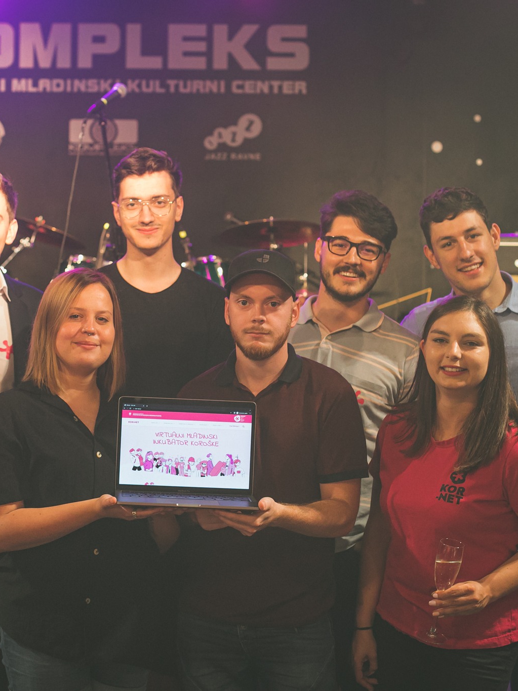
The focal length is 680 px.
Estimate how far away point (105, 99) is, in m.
3.980
